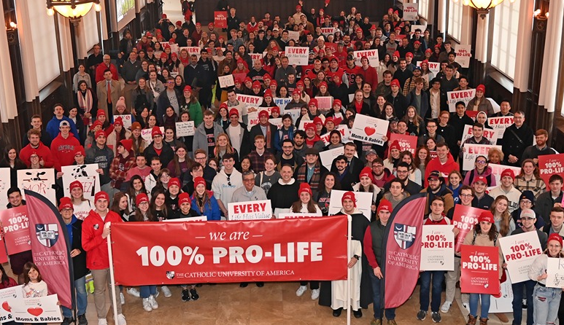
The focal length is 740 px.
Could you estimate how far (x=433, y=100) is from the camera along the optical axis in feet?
48.8

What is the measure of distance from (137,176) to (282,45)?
10.7 meters

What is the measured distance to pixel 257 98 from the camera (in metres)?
14.3

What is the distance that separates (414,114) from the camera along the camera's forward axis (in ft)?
41.8

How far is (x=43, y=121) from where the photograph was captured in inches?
661

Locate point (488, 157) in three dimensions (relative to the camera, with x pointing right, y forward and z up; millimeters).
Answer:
(3204, 11449, 86)

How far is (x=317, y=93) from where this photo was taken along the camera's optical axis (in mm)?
15211

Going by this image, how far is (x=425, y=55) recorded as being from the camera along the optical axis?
18.3 meters

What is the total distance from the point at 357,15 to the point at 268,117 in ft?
41.7

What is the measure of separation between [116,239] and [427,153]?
476 centimetres

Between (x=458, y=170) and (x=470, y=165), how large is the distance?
29 centimetres

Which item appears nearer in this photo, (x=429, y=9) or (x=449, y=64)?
(x=449, y=64)

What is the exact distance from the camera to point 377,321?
970 centimetres

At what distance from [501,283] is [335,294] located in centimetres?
216

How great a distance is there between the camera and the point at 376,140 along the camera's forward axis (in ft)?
41.7

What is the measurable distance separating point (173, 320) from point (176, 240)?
4.34 ft

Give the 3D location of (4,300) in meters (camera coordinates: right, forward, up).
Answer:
(-3.23, 8.69, -1.61)

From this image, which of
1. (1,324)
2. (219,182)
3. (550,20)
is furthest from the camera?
(550,20)

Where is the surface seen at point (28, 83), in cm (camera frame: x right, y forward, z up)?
(-537, 1566, 168)

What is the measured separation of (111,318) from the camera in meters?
10.1

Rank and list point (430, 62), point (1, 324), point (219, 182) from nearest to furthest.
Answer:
1. point (1, 324)
2. point (219, 182)
3. point (430, 62)

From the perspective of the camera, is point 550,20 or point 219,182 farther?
point 550,20
